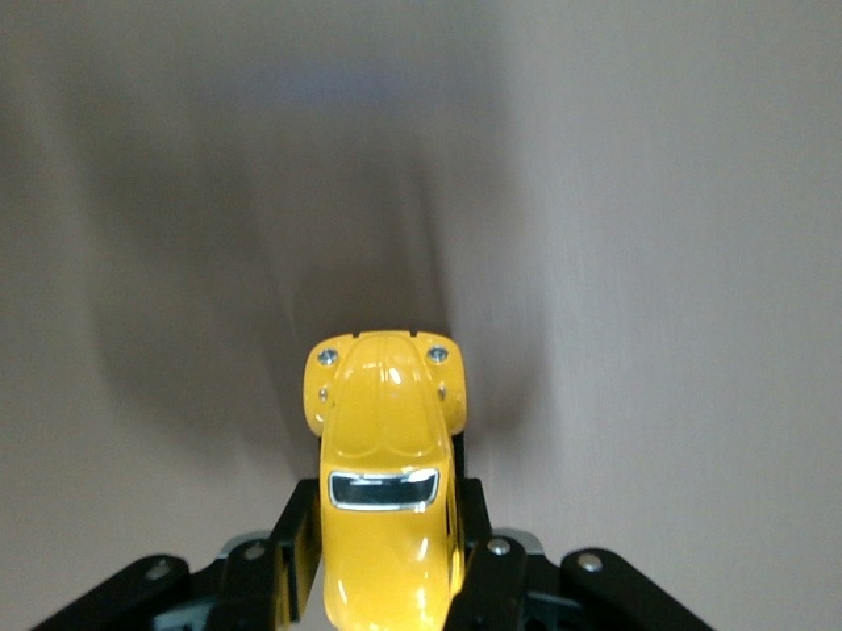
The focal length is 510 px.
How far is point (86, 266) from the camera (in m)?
0.154
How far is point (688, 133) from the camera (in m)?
0.143
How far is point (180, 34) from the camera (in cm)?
14.0
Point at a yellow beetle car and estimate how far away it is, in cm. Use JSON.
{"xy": [384, 391], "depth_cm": 13.4}
